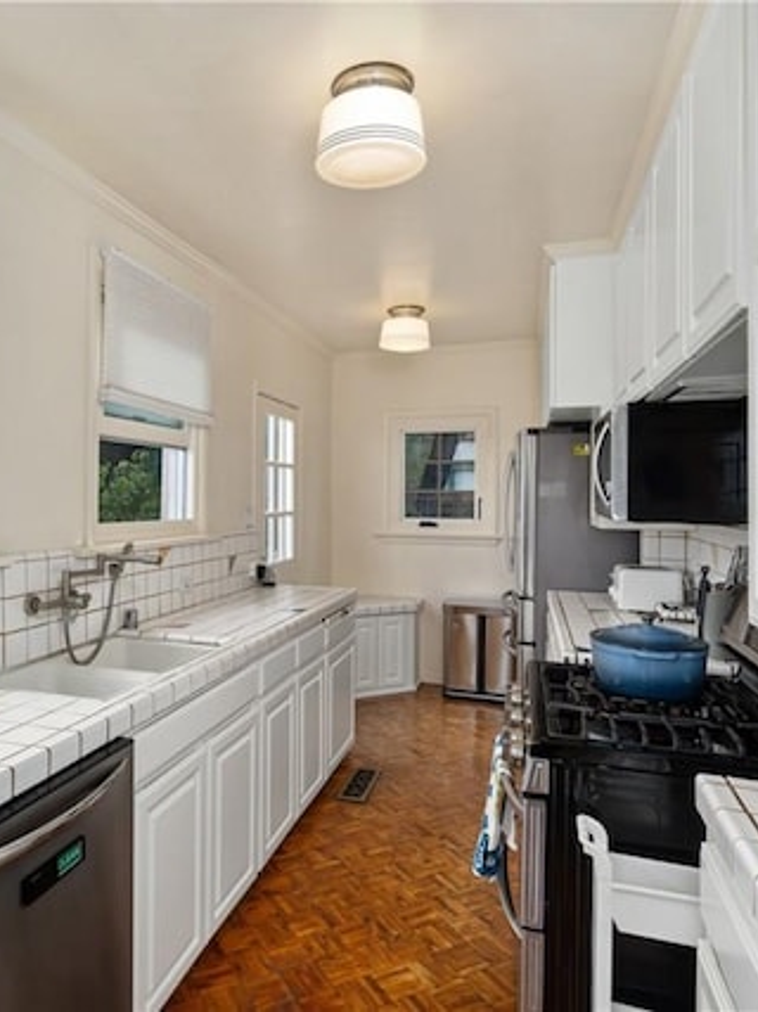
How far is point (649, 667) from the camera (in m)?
1.574
